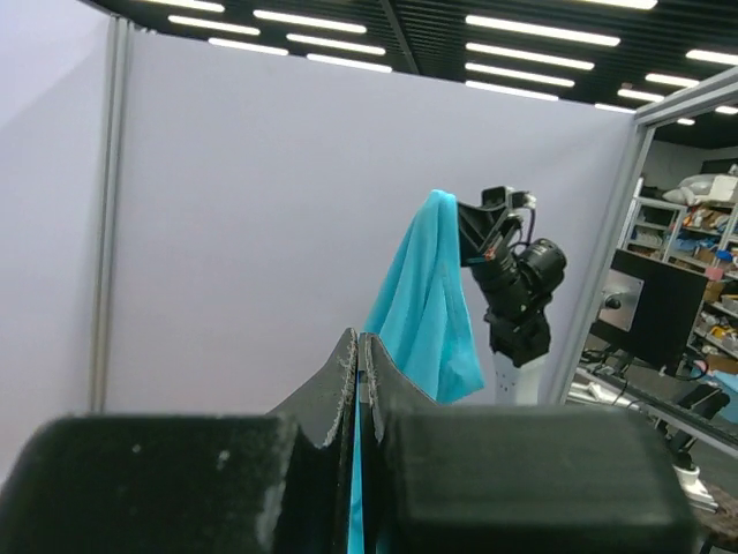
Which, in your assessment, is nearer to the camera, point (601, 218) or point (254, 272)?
point (601, 218)

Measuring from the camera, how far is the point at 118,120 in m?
0.95

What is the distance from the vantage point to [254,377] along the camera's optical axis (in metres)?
1.03

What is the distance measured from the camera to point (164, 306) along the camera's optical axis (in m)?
1.03

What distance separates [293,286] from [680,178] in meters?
4.35

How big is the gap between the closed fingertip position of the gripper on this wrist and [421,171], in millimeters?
781

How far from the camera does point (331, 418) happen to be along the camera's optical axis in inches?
3.04

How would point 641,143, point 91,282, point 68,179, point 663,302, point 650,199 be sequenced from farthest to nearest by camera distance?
point 650,199 → point 663,302 → point 91,282 → point 68,179 → point 641,143

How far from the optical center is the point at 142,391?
110.0 cm

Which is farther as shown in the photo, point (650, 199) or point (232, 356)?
point (650, 199)

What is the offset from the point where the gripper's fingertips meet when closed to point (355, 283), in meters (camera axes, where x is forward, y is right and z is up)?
(0.802, -0.027, 0.010)

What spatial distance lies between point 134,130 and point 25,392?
1.917 ft

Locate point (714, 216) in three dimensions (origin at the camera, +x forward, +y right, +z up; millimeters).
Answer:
(3668, 2821, 517)

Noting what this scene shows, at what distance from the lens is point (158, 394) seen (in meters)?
1.09

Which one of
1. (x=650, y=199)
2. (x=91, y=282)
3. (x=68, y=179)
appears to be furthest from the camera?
(x=650, y=199)

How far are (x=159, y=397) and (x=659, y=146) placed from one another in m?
4.54

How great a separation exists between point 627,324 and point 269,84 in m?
1.58

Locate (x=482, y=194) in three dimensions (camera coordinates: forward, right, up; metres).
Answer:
(0.634, 0.158, 0.119)

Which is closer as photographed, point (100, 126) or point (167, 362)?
point (100, 126)

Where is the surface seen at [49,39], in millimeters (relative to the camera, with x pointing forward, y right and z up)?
(779, -559, 417)

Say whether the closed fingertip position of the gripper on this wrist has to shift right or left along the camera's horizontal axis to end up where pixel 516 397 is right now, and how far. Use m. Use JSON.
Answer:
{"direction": "right", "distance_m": 0.222}

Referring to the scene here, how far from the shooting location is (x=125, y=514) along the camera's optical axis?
2.9cm

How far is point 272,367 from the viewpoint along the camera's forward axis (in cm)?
101.2

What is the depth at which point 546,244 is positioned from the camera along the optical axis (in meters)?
0.62

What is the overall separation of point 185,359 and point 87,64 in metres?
0.64

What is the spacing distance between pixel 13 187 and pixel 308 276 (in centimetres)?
54.8

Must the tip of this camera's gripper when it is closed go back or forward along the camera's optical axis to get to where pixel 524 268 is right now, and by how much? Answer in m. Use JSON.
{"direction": "forward", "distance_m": 0.465}
